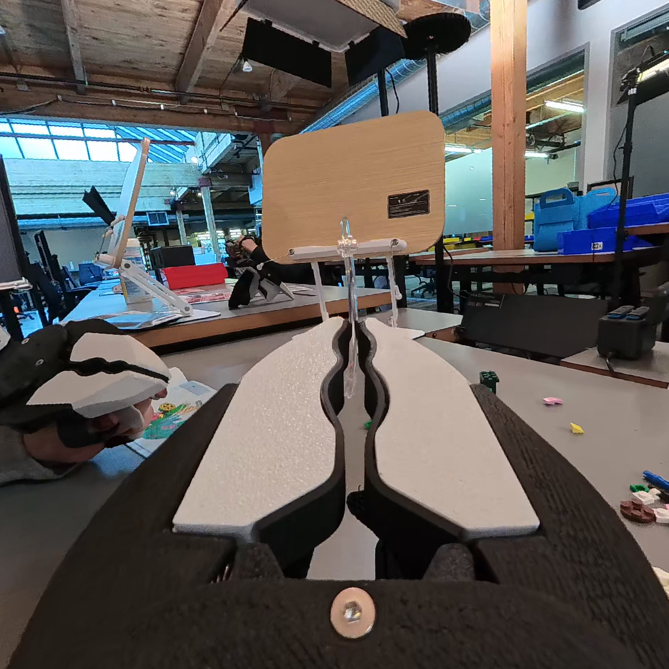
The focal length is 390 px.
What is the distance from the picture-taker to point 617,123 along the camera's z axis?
3221 millimetres

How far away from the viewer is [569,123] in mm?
3739

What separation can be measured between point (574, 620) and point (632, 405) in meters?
0.38

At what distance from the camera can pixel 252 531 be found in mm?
63

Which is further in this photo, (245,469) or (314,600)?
(245,469)

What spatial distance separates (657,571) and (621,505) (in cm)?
5.0

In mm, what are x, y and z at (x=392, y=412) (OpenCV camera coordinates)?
(14, 18, 86)

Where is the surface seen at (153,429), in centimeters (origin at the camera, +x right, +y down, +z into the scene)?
(-18.6, 10.0, 40.8)

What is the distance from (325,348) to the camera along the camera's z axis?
109mm

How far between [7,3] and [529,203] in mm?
5757

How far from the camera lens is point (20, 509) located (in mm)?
296

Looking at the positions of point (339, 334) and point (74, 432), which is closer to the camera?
point (339, 334)

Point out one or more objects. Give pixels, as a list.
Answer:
- thin clear plastic rod (347, 284)

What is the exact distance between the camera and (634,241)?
1567mm

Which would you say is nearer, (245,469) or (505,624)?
(505,624)

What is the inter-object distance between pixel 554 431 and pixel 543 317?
0.34m

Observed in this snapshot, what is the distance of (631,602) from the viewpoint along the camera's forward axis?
2.00 inches

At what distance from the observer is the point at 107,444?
0.32 metres
